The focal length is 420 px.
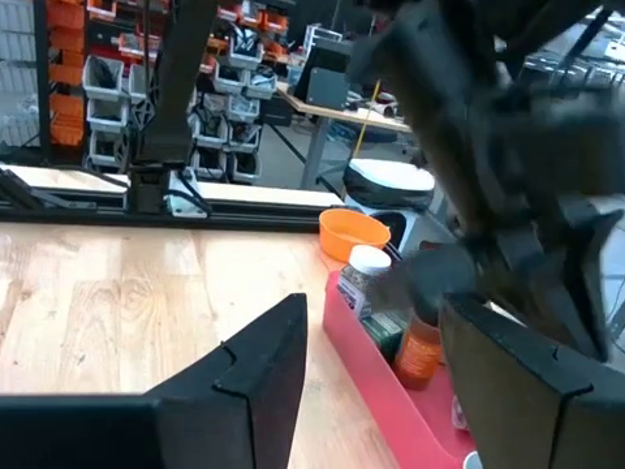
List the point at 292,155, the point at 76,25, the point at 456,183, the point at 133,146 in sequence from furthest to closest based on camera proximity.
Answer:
1. the point at 292,155
2. the point at 76,25
3. the point at 133,146
4. the point at 456,183

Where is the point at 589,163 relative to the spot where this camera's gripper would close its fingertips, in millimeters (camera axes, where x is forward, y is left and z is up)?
(53, -95, 47)

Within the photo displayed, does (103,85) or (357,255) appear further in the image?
(103,85)

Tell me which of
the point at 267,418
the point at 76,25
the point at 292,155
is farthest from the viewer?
the point at 292,155

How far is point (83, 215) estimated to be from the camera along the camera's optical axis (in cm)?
58.3

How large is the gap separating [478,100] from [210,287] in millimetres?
410

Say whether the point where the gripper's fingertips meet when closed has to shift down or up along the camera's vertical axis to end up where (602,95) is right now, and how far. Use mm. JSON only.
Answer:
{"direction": "up", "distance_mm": 74}

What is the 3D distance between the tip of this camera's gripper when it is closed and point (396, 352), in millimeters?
372

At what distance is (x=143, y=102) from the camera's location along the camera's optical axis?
21.05 inches

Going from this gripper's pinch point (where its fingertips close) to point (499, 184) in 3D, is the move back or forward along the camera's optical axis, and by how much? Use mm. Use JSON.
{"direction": "forward", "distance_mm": 91}

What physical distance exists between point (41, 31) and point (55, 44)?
0.284 ft

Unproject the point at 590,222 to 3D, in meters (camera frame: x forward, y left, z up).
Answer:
(0.208, -0.143, 0.006)

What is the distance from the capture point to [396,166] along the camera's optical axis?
2230 mm

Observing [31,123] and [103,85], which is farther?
[31,123]

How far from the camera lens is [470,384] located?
3.37 inches

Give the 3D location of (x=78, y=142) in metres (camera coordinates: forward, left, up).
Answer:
(2.539, 1.383, 0.544)

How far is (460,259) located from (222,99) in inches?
86.71

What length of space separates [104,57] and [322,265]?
6.237 ft

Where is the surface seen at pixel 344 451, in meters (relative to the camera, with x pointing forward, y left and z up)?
(0.362, -0.028, -0.189)

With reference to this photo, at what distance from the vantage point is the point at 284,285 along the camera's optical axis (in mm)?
569

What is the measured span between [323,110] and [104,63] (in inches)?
42.38

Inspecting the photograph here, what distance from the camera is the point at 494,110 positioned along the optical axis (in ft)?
0.66

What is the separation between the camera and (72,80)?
94.65 inches

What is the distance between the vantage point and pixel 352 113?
234.4 centimetres

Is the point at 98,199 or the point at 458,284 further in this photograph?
the point at 98,199

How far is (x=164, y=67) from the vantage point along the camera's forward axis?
488 millimetres

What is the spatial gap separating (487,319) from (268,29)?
229.2 cm
